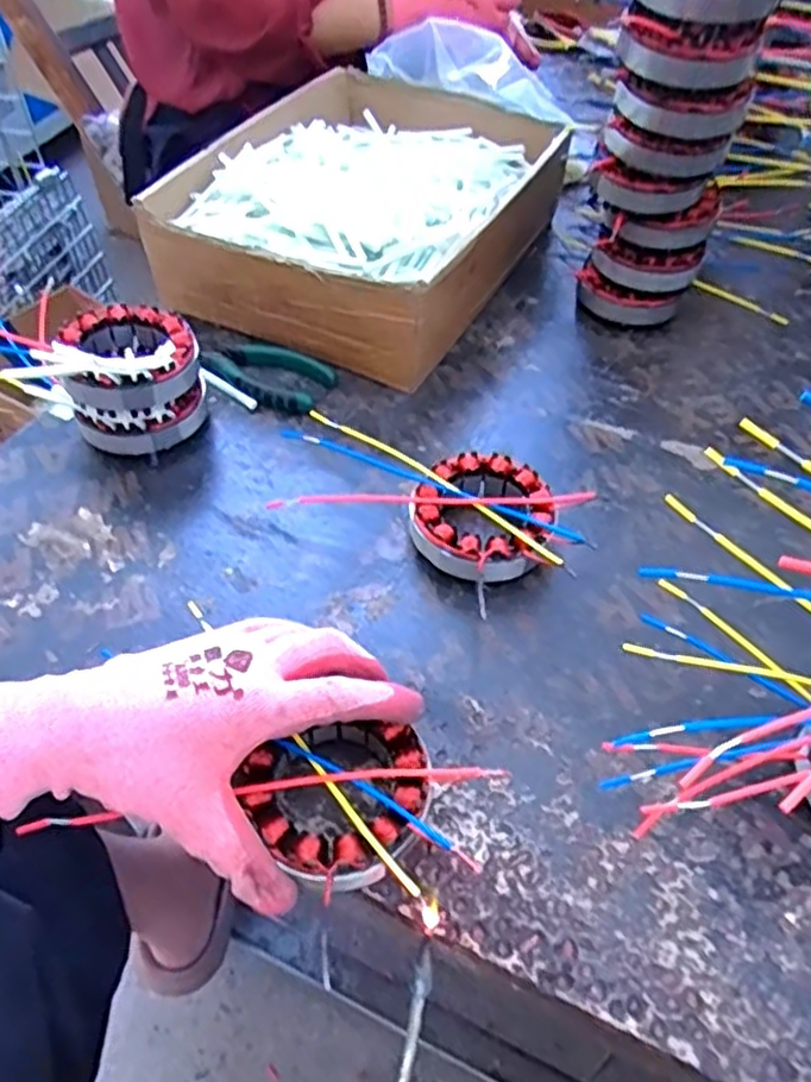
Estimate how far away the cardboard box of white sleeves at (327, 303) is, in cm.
65.9
